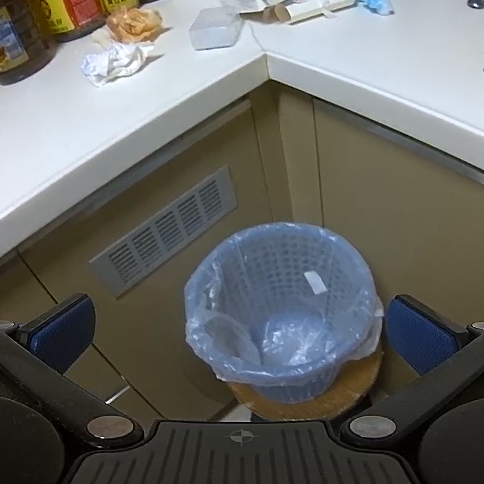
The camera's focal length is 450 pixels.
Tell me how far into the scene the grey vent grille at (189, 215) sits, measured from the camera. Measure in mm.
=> approx. 597 mm
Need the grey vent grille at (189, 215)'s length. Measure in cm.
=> approx. 22.4 cm
